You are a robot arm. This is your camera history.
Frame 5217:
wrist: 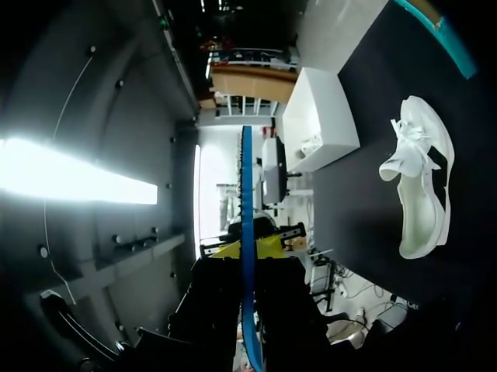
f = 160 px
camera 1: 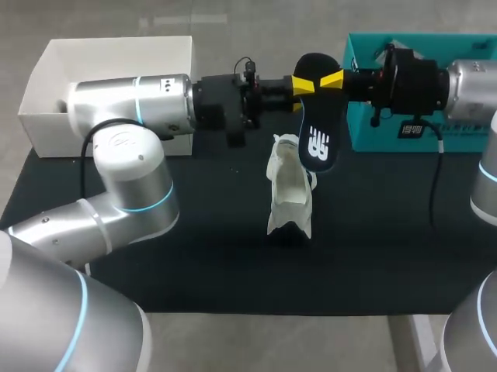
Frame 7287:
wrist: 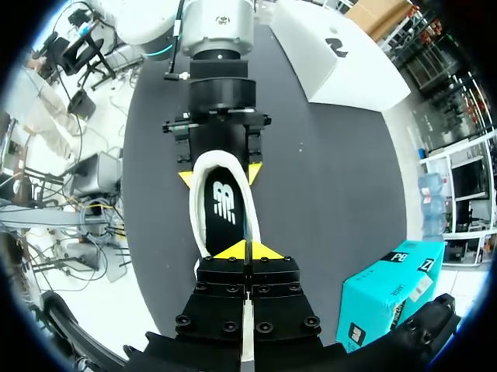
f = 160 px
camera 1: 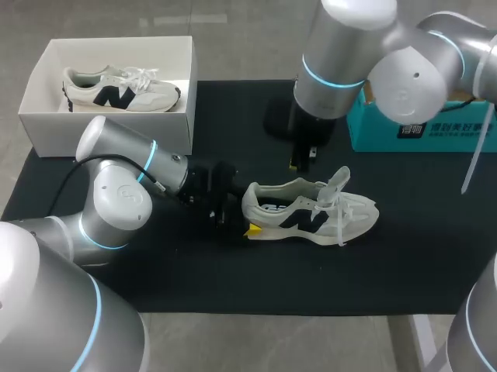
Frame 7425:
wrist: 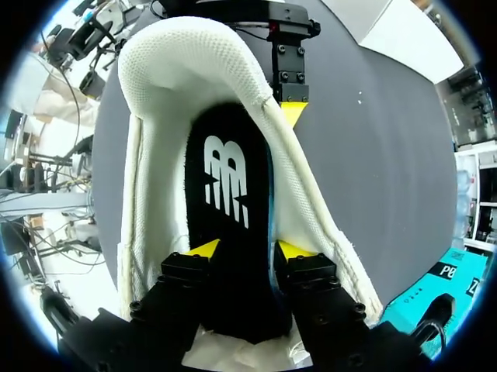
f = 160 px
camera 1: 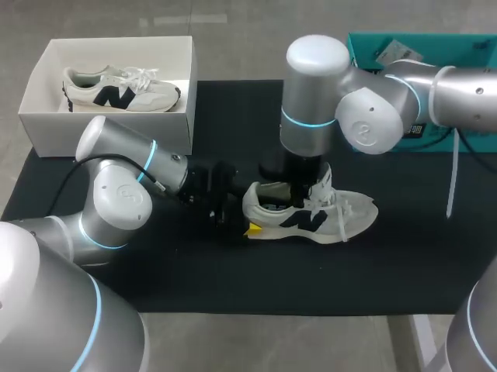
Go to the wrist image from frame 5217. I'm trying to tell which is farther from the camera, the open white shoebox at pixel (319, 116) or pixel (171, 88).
Pixel (171, 88)
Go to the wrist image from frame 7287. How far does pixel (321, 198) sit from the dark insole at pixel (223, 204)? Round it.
Roughly 0.2 meters
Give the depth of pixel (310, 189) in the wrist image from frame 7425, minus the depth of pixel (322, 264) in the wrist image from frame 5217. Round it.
-1.6 meters
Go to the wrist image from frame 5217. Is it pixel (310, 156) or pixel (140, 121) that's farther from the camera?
Pixel (140, 121)
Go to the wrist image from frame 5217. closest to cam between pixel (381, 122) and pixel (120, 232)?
Pixel (381, 122)
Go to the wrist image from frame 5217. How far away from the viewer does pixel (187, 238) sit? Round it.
Roughly 4.5 meters
